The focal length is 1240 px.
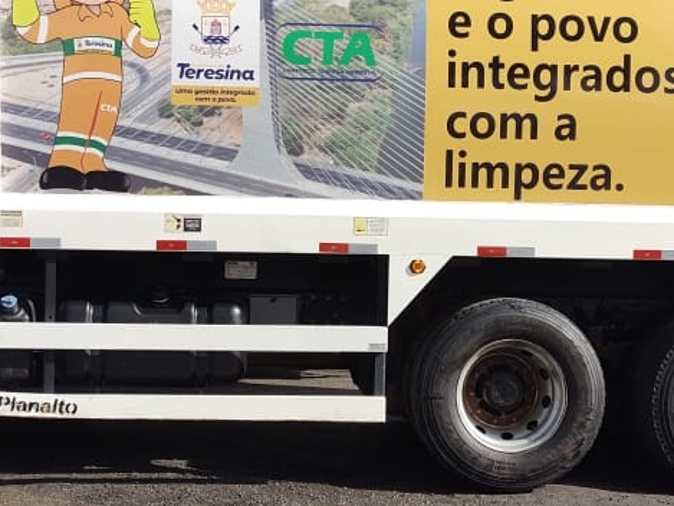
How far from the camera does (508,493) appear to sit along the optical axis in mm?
6490

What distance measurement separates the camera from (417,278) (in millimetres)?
6321

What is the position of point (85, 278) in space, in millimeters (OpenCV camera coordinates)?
(-1320, 132, 6527)

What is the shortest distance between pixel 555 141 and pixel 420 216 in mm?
802

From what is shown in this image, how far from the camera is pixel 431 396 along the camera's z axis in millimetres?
6393

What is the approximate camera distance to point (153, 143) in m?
6.24

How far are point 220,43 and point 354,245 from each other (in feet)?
4.00

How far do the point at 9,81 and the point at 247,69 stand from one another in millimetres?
1193

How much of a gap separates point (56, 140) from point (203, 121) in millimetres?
737

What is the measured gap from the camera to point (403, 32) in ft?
20.6

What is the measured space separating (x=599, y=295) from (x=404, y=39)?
1753 millimetres

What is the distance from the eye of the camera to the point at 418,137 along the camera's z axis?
248 inches

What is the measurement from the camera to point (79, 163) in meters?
6.23

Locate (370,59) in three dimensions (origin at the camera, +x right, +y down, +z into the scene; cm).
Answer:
(17, -98, 627)

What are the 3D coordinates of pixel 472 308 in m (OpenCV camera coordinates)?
(0.70, 0.29, 6.42)

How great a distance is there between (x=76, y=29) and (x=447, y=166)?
1.98 metres

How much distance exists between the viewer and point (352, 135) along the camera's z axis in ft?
20.6

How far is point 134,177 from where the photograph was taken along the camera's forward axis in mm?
6248
